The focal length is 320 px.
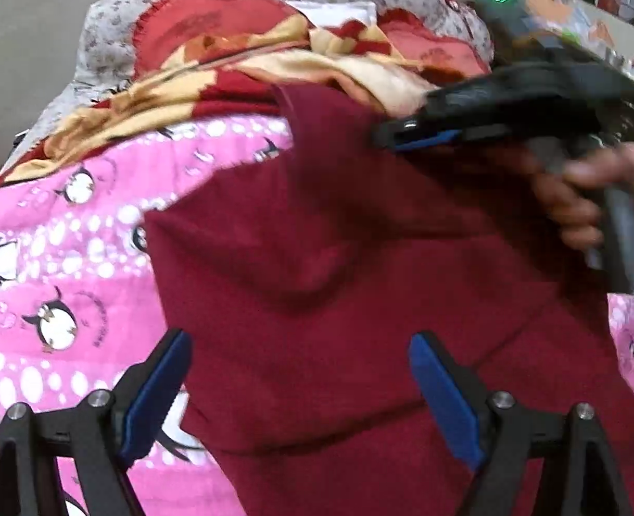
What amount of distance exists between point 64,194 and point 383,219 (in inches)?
11.14

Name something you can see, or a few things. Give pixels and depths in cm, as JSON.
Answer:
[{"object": "dark red garment", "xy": [365, 286], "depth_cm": 21.9}, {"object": "pink penguin-print bedspread", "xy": [52, 297], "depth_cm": 18.1}]

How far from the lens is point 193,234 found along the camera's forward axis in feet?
0.660

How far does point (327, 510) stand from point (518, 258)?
24.7 cm

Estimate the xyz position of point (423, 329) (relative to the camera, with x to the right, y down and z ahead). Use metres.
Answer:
(0.073, 0.048, 0.206)

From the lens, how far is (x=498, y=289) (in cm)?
22.9

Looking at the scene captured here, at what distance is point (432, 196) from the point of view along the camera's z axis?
252mm

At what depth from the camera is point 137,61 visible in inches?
21.79

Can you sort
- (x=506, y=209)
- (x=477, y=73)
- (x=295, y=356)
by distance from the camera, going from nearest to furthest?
1. (x=295, y=356)
2. (x=506, y=209)
3. (x=477, y=73)

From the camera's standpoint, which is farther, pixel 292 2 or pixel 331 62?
pixel 292 2

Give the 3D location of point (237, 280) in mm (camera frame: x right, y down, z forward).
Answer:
(-51, 15, 202)

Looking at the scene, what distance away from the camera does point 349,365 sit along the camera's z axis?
0.186 meters

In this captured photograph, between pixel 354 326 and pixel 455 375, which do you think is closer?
pixel 455 375

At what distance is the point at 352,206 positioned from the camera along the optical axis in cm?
23.7

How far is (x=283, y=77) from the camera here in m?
0.332

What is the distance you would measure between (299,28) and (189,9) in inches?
12.60

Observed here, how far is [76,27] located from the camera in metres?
0.647
